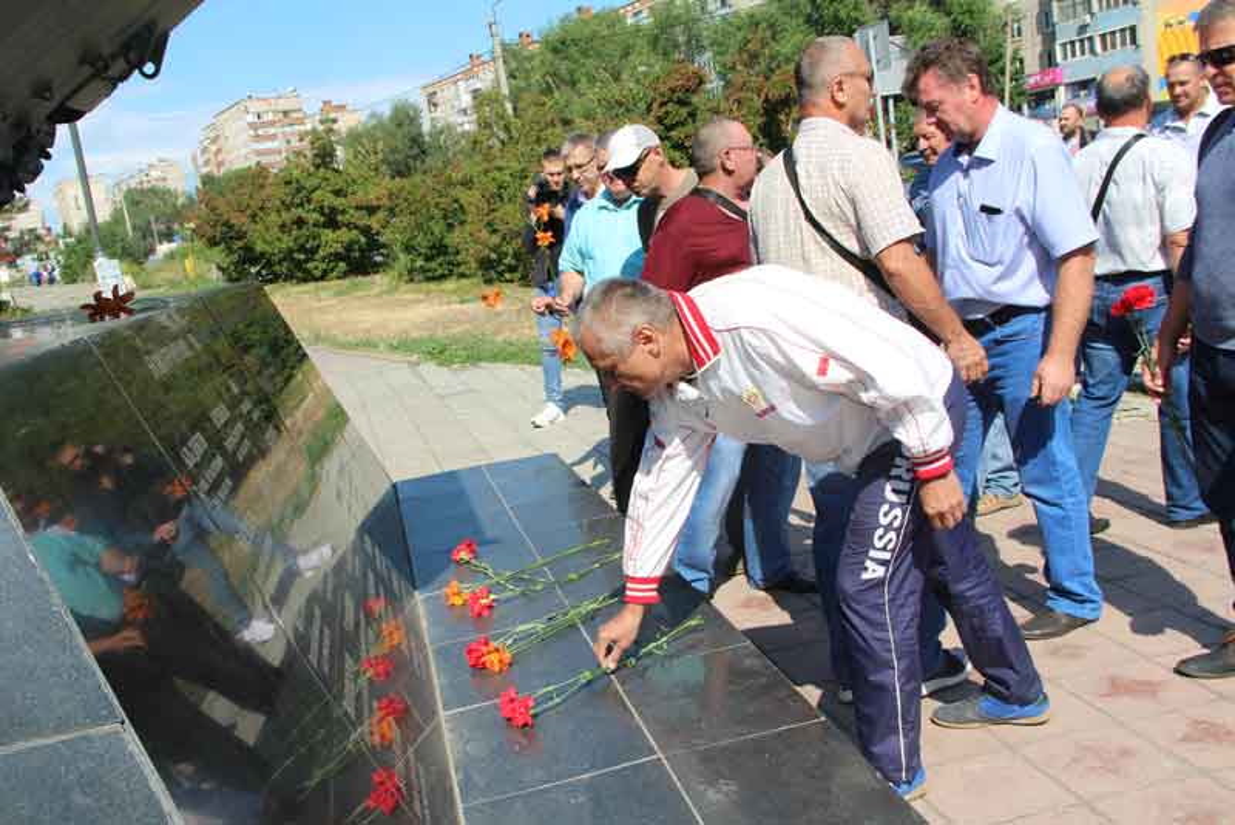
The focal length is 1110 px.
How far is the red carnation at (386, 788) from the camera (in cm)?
211.5
